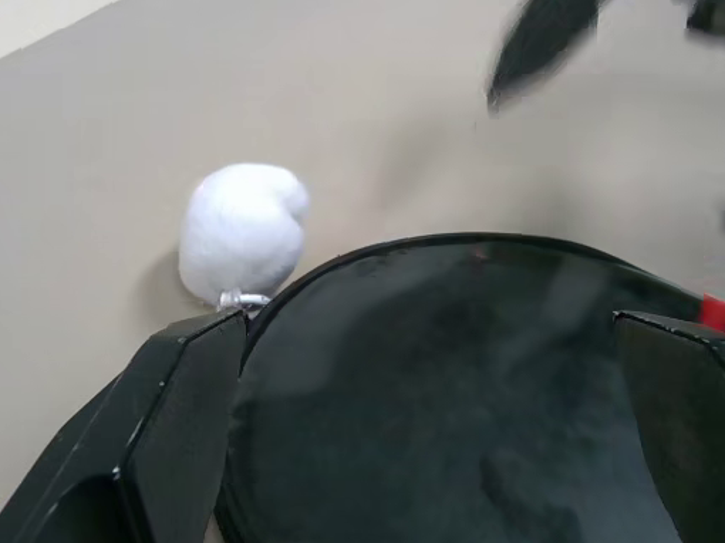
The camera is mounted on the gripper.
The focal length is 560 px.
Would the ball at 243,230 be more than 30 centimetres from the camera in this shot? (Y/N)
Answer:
N.
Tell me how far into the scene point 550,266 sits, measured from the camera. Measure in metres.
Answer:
Looks like 0.231 metres.
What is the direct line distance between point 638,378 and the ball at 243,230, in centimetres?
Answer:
I get 14.9 centimetres.
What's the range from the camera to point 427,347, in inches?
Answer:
It's about 8.0 inches away.
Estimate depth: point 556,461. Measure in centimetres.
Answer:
Around 17.1 centimetres.
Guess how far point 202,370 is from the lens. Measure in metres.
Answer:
It's roughly 0.079 metres from the lens.
